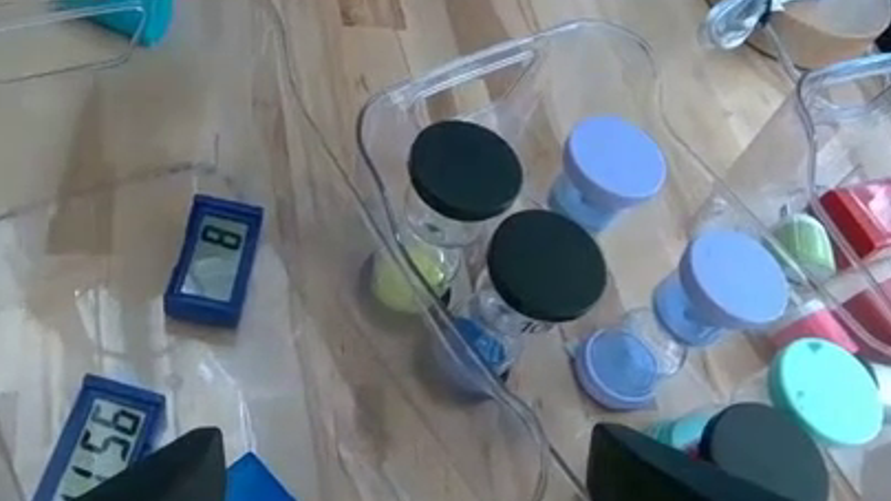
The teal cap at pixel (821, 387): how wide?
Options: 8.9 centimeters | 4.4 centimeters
4.4 centimeters
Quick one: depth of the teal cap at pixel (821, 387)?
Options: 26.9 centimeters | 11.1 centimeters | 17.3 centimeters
26.9 centimeters
